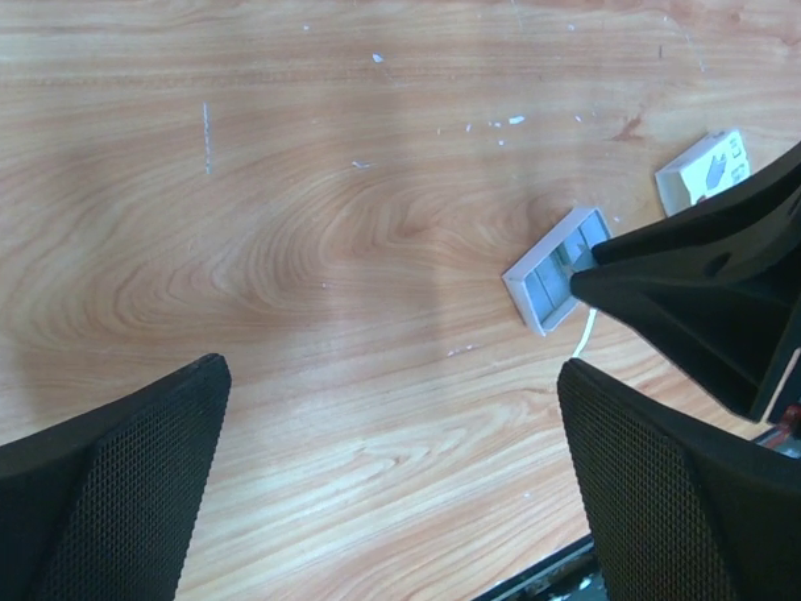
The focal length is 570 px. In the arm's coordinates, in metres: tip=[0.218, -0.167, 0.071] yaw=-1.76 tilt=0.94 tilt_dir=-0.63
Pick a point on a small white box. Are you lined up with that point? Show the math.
Small white box: pixel (710, 168)
Where the gripper would land if lowered straight down: (301, 338)
Gap right in the image ≈ 0.215 m
Gap up in the image ≈ 0.081 m
Image right, in the arm's axes = (cos(yaw), sin(yaw)) = (cos(-1.76), sin(-1.76)) = (-0.188, -0.982)
Image up, in the arm's axes = (-sin(yaw), cos(yaw)) = (0.982, -0.188)
Move = gap right · image right + gap up · image up = 0.215 · (-0.188, -0.982) + 0.081 · (0.982, -0.188) = (0.039, -0.226) m
New position = tip + move = (0.218, -0.167) + (0.039, -0.226) = (0.257, -0.393) m
Length of the move = √(0.039² + (-0.226)²) = 0.229 m
Lined up (within 0.02 m)? 0.229 ≥ 0.02, so no
